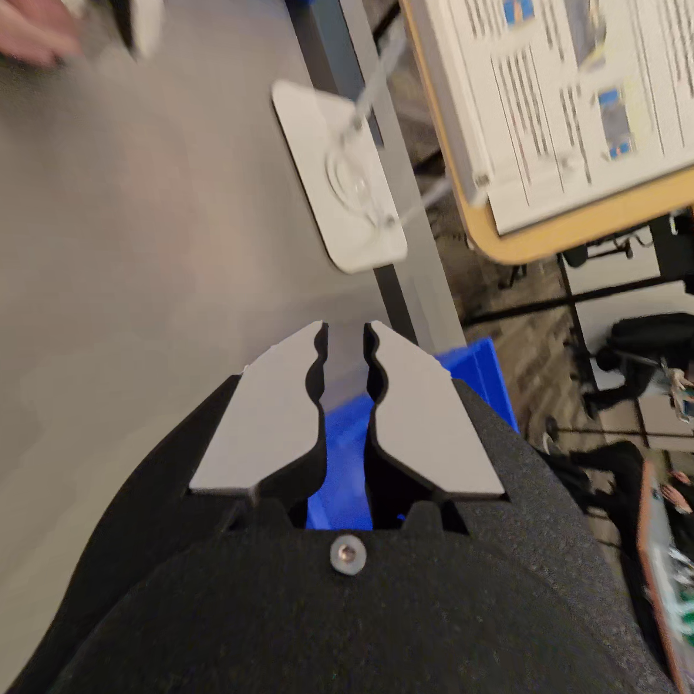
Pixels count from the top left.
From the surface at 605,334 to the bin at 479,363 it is 442.0 centimetres.
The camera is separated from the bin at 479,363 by 40.2 centimetres.
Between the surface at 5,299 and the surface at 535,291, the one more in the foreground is the surface at 5,299.
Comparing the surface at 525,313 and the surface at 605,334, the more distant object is the surface at 605,334.
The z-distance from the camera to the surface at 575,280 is 367.9 centimetres.
